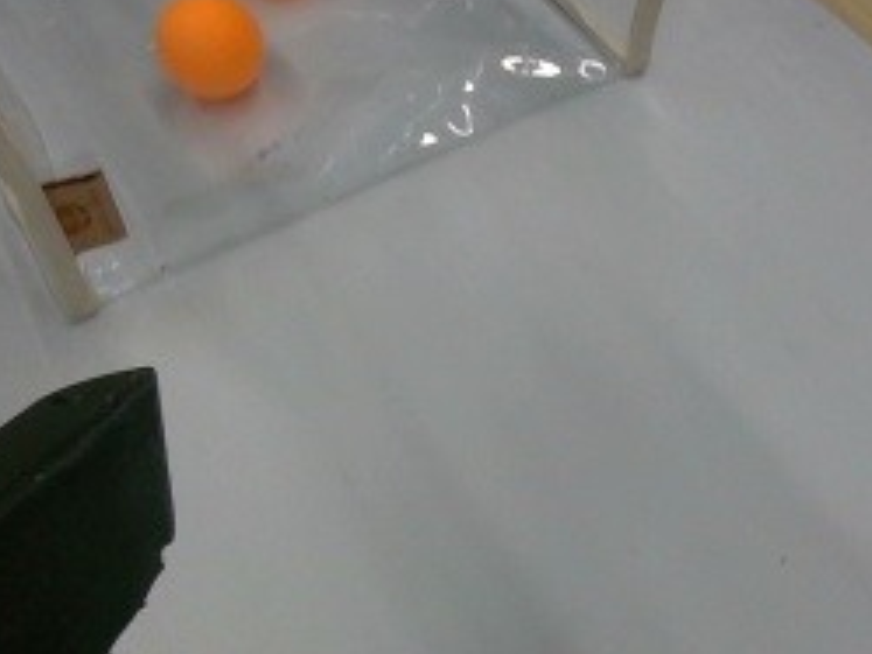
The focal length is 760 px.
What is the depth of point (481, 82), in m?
0.32
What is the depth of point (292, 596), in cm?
22.0
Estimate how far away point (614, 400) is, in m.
0.25
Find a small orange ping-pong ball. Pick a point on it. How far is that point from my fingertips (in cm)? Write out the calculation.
Where the fingertips would meet: pixel (531, 393), depth ≈ 11.2 cm
Small orange ping-pong ball: pixel (211, 43), depth ≈ 28.6 cm
Forward = object depth − fingertip depth = 28.6 − 11.2 = 17.4 cm
Right of the fingertips ≈ -10.7 cm
Down from the fingertips ≈ -12.2 cm
Straight-line distance = √(forward² + right² + down²) = √(17.4² + (-10.7)² + (-12.2)²) = 23.8 cm
